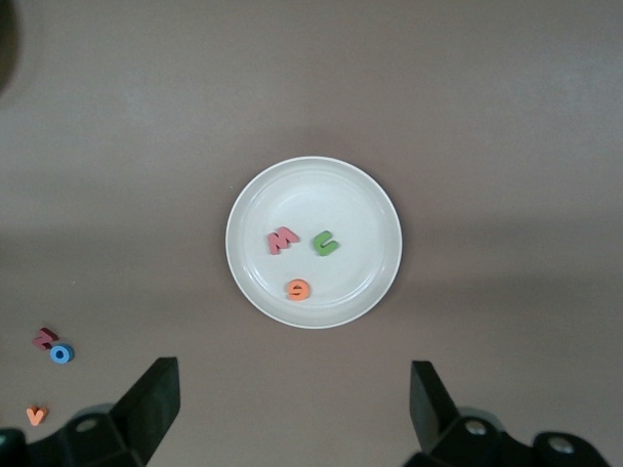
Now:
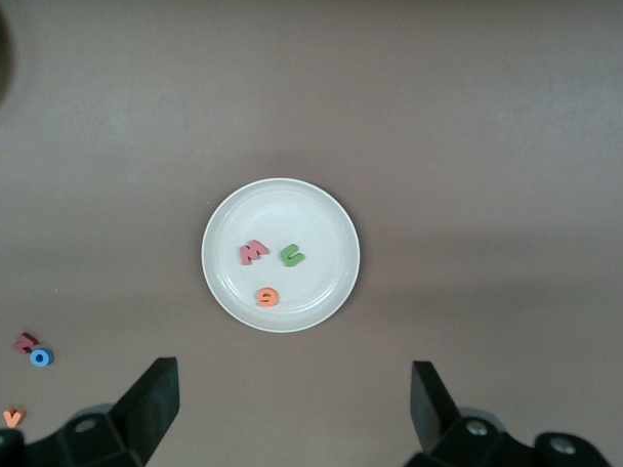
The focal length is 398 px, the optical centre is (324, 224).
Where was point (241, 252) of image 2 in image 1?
[269, 240]
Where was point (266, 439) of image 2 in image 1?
[299, 443]
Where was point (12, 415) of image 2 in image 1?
[35, 413]
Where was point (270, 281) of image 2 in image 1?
[301, 272]
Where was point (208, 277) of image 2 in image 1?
[233, 268]
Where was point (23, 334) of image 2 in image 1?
[42, 329]
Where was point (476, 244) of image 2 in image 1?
[535, 228]
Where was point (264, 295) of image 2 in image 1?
[295, 288]
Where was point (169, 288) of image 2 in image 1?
[192, 280]
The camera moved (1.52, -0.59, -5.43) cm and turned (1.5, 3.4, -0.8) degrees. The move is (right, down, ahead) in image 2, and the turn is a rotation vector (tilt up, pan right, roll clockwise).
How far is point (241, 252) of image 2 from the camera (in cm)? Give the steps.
Match in image 1: (269, 240)
Lens distortion: small
Corrected for the turn = (269, 240) rotated by (-1.5, -3.4, 0.8) degrees = (244, 250)
Shift in x = 244 − 241 = 3 px, too small to triangulate
Depth ≈ 51.5 cm
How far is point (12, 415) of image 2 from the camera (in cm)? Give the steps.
Match in image 1: (35, 413)
Lens distortion: small
Corrected for the turn = (35, 413) rotated by (-1.5, -3.4, 0.8) degrees = (-10, 431)
Shift in x = -10 − 12 = -22 px
Pixels from centre = -10 − 324 = -334 px
Depth = (focal length × move right − pixels from centre × move ahead) / shift = (398 × 1.52 − (-334) × (-5.43)) / (-22) = (604.96 − 1813.62) / (-22) = -1208.66 / (-22) = 54.9 cm
